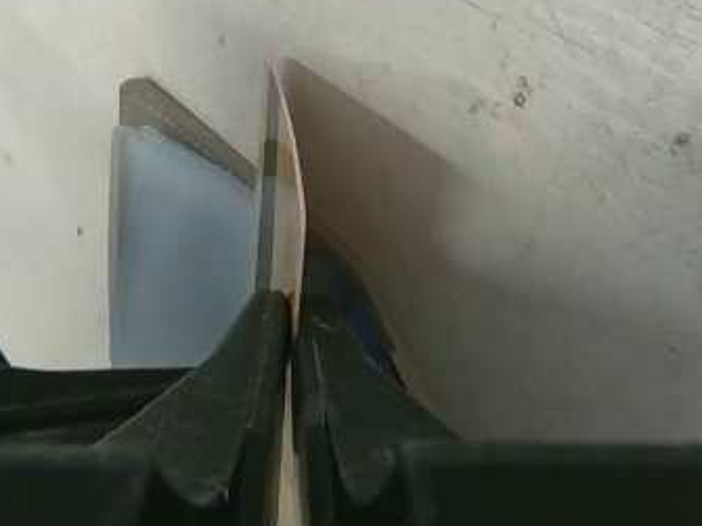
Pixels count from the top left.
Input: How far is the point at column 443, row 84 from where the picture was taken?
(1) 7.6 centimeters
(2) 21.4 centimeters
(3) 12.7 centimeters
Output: (3) 12.7 centimeters
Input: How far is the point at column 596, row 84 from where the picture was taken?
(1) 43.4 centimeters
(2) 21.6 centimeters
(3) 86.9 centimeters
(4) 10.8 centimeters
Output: (4) 10.8 centimeters
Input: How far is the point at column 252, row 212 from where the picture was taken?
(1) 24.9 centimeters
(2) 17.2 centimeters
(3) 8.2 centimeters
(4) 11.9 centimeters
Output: (2) 17.2 centimeters
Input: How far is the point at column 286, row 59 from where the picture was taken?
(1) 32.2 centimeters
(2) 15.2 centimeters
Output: (2) 15.2 centimeters
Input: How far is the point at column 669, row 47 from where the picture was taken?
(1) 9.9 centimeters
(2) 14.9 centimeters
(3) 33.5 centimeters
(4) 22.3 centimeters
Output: (1) 9.9 centimeters
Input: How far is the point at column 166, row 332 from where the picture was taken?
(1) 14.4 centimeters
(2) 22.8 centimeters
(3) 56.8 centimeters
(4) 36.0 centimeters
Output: (2) 22.8 centimeters
